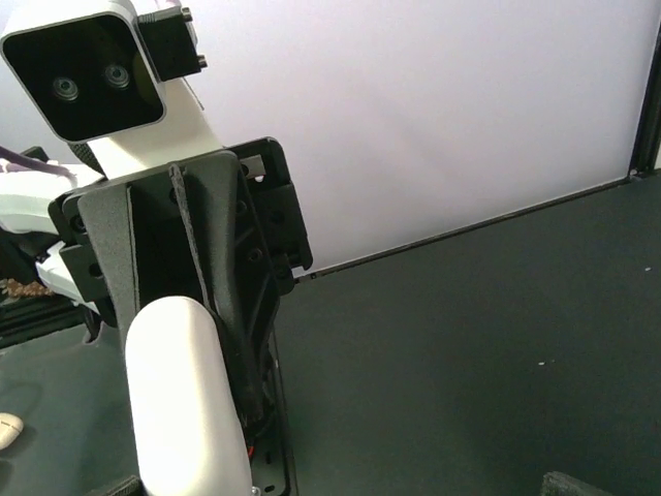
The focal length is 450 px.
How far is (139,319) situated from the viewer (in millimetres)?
127

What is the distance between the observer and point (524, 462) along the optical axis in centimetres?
44.2

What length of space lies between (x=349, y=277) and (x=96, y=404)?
40.6 cm

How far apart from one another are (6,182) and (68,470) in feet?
1.176

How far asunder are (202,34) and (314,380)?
46.1cm

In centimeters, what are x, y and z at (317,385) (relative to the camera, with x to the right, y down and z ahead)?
(-1.6, 17.5, 56.6)

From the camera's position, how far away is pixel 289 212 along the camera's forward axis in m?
0.195

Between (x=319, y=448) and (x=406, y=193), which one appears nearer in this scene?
(x=319, y=448)

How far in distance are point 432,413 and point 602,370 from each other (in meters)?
0.200

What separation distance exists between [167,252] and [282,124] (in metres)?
0.516

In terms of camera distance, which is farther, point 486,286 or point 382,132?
point 382,132

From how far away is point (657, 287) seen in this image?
57.7 centimetres

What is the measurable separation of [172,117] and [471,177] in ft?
2.218

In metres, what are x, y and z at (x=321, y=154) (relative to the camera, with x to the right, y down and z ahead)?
(-0.013, -0.144, 0.693)

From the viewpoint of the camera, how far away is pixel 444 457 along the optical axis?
46.3 cm

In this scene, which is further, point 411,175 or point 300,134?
point 411,175

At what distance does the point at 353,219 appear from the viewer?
2.550 feet

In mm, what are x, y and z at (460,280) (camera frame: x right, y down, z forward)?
(193, 48, 664)

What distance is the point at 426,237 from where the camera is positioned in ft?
2.742

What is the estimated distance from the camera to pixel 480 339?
0.572m

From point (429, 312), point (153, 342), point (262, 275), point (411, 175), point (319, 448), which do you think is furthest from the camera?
point (411, 175)

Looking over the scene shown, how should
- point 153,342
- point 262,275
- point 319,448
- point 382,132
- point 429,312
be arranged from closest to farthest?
point 153,342
point 262,275
point 319,448
point 429,312
point 382,132

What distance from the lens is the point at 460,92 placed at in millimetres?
684
